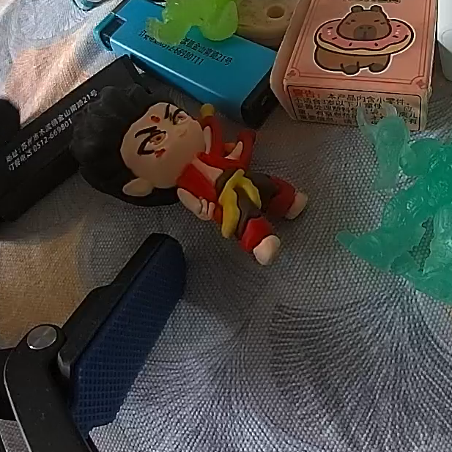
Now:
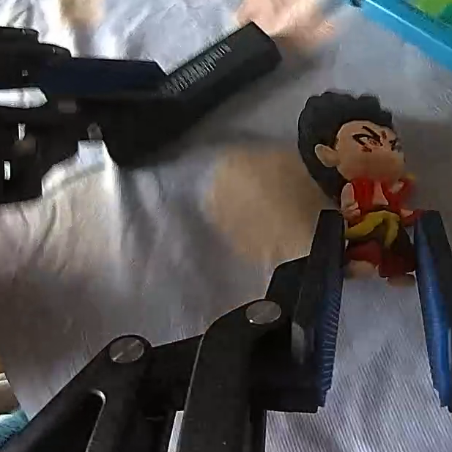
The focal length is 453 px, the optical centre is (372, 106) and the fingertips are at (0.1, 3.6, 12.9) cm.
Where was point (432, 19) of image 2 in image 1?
[175, 49]
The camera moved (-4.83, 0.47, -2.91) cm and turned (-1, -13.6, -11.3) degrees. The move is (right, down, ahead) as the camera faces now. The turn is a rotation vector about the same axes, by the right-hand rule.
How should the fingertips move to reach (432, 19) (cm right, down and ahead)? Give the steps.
Same point in image 1: (175, 49)
Lens distortion: too large to triangulate
Estimated depth ~ 17.5 cm
Right of the camera = (x - centre x) * depth / focal length = (432 - 372) * 17.5 / 453 = 2.3 cm
Down from the camera = (y - centre y) * depth / focal length = (19 - 106) * 17.5 / 453 = -3.4 cm
From the fingertips = (right, down, depth) - fingertips = (2.3, -3.4, 17.5) - (0.1, 3.6, 12.9) = (2.2, -7.0, 4.6) cm
Would the fingertips close on that exact spot? no
